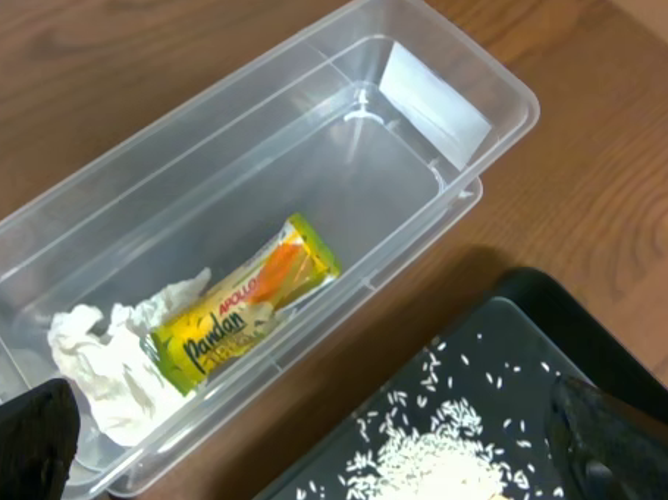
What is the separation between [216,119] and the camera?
27.9 centimetres

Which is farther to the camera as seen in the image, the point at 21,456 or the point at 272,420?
the point at 272,420

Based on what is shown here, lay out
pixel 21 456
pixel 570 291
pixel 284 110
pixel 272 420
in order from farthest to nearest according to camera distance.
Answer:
pixel 570 291
pixel 284 110
pixel 272 420
pixel 21 456

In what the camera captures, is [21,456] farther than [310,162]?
No

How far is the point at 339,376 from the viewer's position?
1.028 ft

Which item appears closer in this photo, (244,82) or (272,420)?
(244,82)

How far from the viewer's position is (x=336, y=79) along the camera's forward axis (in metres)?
0.346

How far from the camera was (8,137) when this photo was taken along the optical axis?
1.157ft

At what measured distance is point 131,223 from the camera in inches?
11.94

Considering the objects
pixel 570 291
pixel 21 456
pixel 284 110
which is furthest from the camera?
pixel 570 291

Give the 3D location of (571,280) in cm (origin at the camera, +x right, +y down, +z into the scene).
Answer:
(17.4, 2.3, 36.0)

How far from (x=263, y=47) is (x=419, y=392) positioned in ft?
1.017

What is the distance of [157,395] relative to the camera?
0.265 metres

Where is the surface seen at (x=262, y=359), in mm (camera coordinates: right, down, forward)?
(-41, 62, 269)

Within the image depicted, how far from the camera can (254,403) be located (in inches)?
11.78

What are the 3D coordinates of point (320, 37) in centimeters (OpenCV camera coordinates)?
(-0.9, -13.2, 29.3)

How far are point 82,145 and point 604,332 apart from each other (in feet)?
1.269

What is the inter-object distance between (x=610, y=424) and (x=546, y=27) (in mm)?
469

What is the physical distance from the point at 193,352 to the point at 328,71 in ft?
0.681

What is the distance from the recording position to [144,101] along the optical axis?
37.8cm

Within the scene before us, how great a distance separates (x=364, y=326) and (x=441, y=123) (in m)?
0.155

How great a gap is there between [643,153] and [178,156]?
0.375 meters

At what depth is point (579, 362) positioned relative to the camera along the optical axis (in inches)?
12.83
